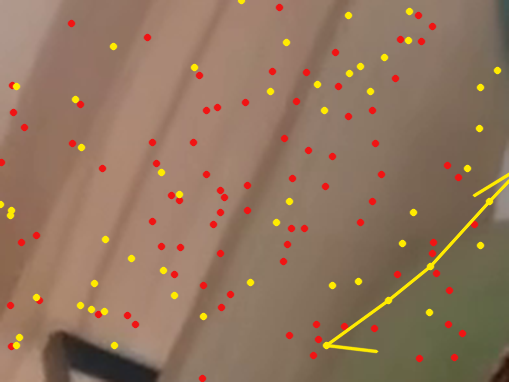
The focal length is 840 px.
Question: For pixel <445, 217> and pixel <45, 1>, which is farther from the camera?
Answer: pixel <45, 1>

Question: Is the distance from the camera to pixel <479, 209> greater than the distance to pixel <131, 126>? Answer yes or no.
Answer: no

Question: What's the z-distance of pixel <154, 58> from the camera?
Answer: about 31.5 centimeters

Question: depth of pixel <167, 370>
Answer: about 17.2 centimeters

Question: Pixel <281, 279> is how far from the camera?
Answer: about 17.4 centimeters

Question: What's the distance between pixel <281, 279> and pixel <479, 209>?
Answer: about 5.1 centimeters

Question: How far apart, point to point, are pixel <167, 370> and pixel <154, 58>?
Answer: about 16.7 centimeters

